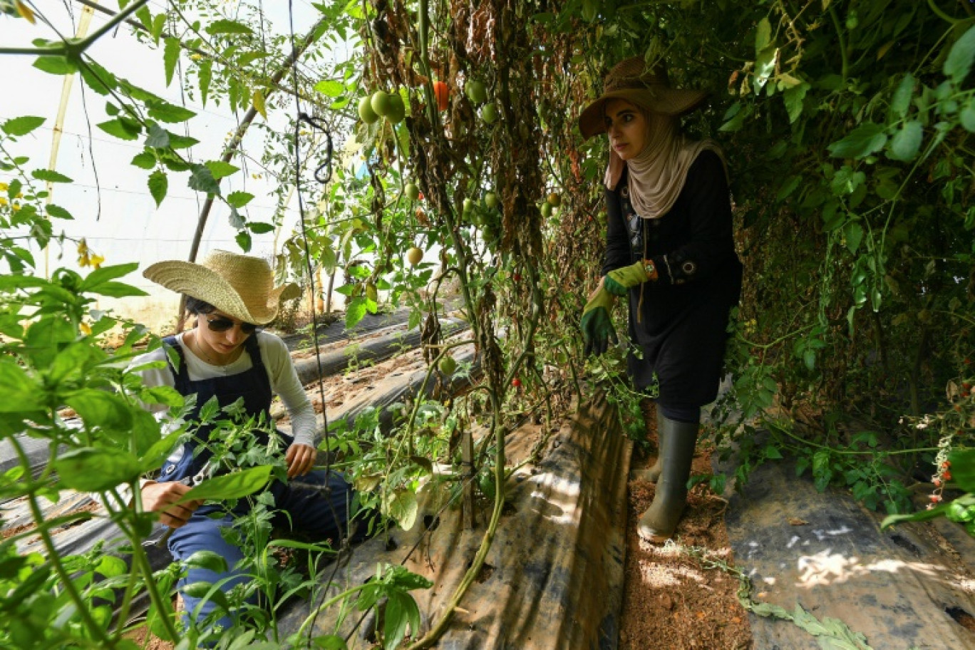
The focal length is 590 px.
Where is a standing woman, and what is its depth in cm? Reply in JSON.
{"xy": [665, 263], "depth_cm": 174.0}
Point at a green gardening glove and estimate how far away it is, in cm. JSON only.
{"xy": [598, 323], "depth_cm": 186.1}
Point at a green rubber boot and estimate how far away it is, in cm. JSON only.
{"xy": [670, 480], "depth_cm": 190.7}
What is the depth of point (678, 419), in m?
1.88
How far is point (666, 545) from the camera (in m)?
1.89
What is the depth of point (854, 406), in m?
2.23
